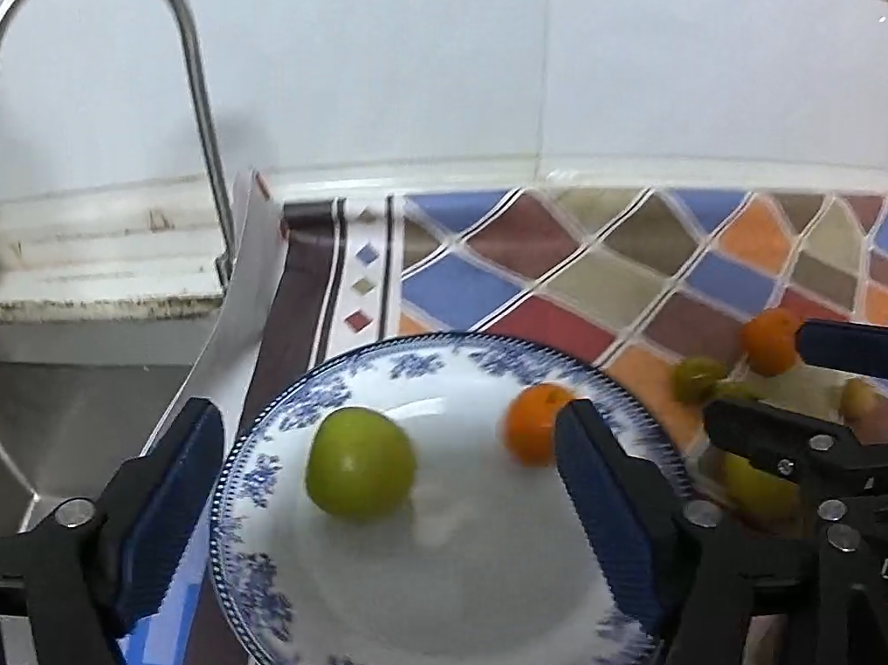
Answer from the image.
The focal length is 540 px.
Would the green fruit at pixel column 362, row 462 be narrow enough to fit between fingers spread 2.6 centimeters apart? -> No
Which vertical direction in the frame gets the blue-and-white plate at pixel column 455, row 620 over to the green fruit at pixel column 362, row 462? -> up
